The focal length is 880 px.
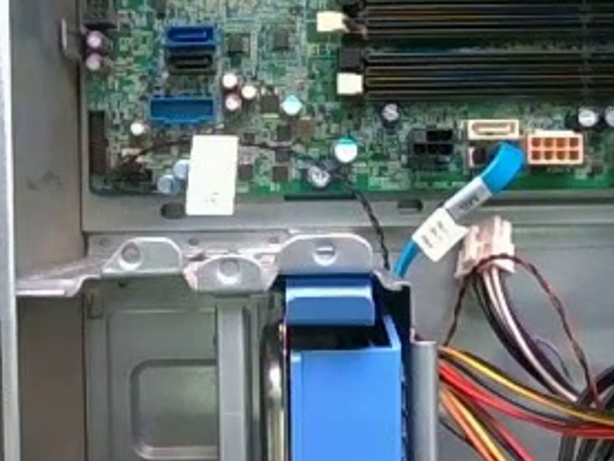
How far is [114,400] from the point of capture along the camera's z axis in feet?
1.05

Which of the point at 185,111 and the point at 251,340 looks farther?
the point at 185,111

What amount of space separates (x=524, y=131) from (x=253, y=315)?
16.5cm

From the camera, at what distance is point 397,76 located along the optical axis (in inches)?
11.83

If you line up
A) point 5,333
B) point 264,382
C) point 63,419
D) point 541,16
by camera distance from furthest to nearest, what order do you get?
point 541,16, point 63,419, point 264,382, point 5,333

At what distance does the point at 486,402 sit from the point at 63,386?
13.4 centimetres

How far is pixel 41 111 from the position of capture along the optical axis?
26.0 centimetres

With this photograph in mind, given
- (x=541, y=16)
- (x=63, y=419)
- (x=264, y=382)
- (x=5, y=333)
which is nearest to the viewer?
(x=5, y=333)

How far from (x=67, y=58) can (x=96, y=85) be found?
15 mm

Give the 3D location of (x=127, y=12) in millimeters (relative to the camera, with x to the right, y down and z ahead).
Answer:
(-63, -76, 303)

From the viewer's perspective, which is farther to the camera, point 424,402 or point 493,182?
point 493,182

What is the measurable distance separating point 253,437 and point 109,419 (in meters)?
0.16

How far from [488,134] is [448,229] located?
0.06m

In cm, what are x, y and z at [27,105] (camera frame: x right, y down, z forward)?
(-8.0, -3.6, 24.8)

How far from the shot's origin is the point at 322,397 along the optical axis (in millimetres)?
166

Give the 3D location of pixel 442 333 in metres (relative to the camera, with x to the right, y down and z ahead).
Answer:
(0.049, 0.037, 0.318)

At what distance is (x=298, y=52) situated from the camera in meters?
0.30

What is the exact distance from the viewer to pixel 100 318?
0.32 meters

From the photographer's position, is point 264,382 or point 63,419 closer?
point 264,382

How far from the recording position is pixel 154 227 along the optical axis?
31.1cm

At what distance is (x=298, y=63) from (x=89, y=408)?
0.15 m

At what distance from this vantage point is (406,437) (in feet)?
0.58

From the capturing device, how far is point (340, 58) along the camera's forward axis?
283mm
